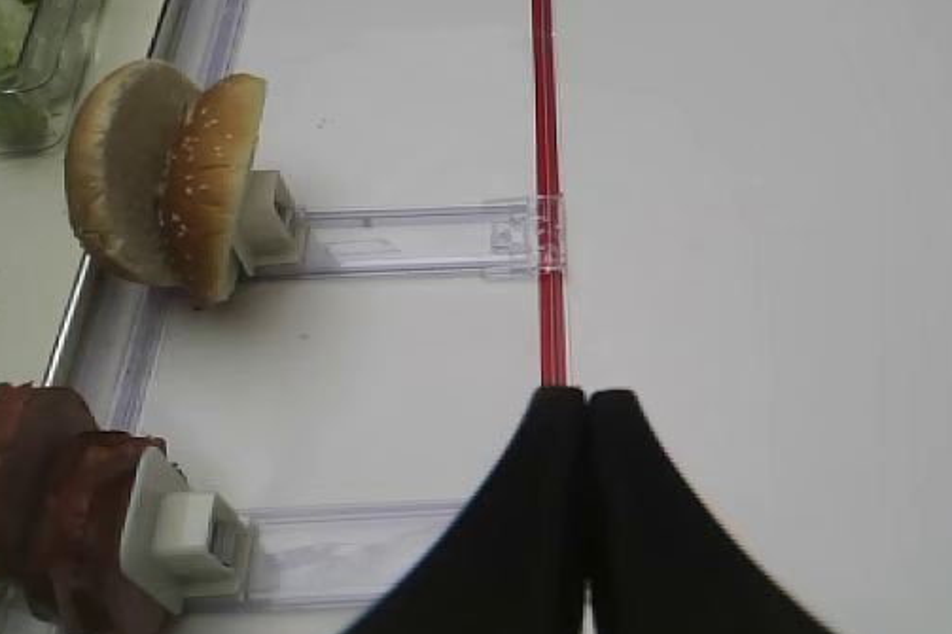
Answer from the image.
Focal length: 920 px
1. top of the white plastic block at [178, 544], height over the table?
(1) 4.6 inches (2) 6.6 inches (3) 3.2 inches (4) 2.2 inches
4
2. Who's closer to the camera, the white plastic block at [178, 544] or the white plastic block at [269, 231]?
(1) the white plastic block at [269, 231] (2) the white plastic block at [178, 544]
2
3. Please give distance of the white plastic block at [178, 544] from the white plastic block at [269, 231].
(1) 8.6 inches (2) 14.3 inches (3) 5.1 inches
3
